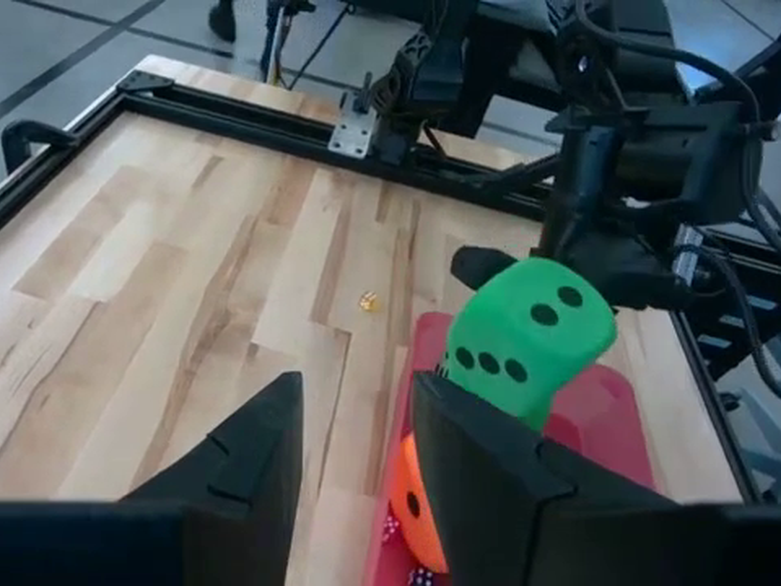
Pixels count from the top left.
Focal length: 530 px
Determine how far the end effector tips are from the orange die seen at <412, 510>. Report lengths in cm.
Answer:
roughly 27.0 centimeters
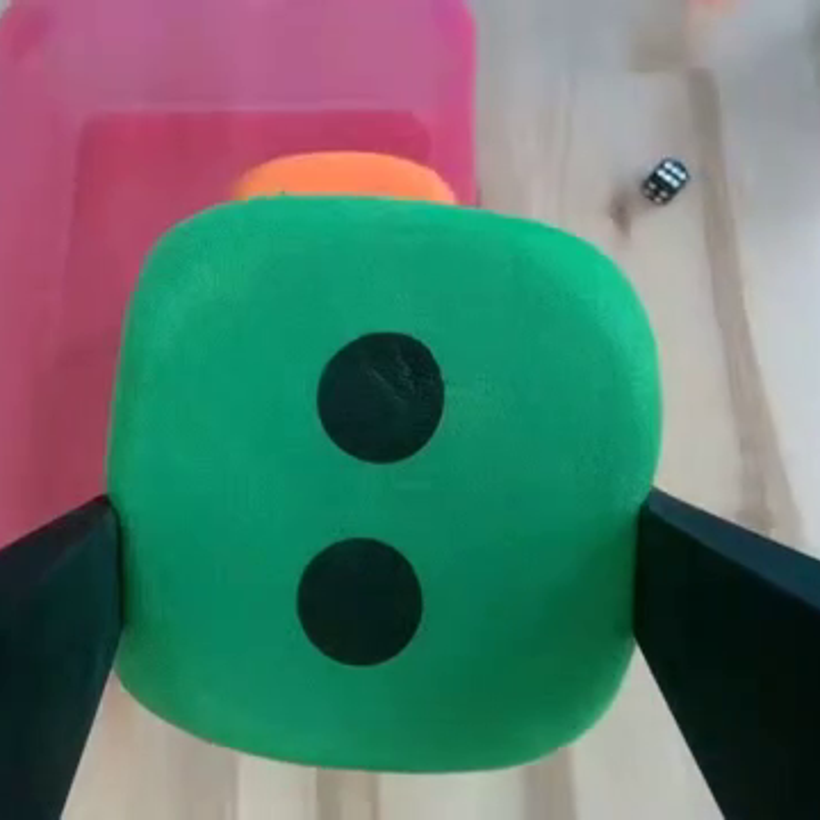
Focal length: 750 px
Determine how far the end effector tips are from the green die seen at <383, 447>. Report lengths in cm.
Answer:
roughly 1.7 centimeters
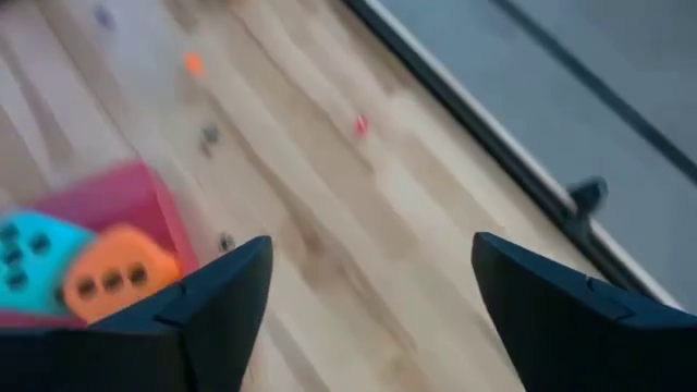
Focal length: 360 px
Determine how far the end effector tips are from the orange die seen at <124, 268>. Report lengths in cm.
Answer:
roughly 29.4 centimeters
